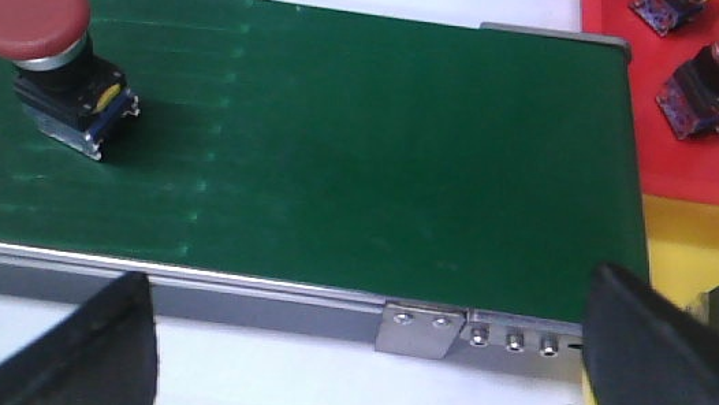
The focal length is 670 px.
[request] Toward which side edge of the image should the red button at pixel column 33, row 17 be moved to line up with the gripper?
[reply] right
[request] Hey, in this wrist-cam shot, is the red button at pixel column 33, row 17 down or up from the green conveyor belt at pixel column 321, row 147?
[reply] up
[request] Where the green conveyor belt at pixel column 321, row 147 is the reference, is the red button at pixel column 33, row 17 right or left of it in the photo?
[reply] left
